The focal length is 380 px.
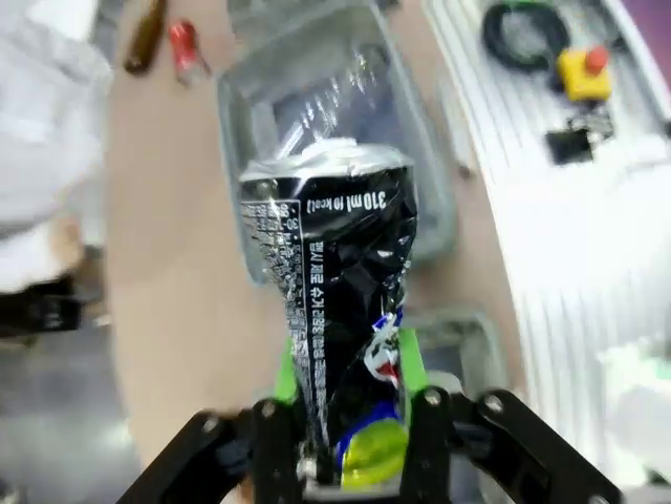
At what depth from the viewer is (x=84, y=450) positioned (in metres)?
1.648

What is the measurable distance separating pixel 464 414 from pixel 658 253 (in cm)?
59.0

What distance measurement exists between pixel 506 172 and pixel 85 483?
2.573 m

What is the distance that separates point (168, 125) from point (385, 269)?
22.62 inches

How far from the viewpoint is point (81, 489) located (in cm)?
165.1

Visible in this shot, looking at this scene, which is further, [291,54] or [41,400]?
[41,400]

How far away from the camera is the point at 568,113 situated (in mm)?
514

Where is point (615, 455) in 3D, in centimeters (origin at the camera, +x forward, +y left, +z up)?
(42.2, -44.2, -31.1)

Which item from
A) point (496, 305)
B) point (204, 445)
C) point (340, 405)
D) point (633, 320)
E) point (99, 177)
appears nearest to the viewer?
point (204, 445)

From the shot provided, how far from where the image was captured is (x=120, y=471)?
5.177 ft

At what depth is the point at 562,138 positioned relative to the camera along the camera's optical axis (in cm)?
51.1

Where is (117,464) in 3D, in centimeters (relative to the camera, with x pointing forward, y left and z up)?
(158.3, 116.4, -110.4)

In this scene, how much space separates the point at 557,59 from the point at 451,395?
0.631 meters

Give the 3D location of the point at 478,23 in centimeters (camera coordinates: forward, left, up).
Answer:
(56.8, -26.0, 42.6)

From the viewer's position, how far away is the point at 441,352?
0.410 m

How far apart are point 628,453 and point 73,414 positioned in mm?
2399

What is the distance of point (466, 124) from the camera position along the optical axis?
0.424 m

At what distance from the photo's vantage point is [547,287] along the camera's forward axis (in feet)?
1.656

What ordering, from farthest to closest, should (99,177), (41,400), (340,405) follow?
(41,400) → (99,177) → (340,405)

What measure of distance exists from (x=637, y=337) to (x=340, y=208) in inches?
23.52

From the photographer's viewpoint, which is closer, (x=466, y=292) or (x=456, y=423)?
(x=456, y=423)

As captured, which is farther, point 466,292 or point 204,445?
point 466,292

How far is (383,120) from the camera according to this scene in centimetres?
44.9
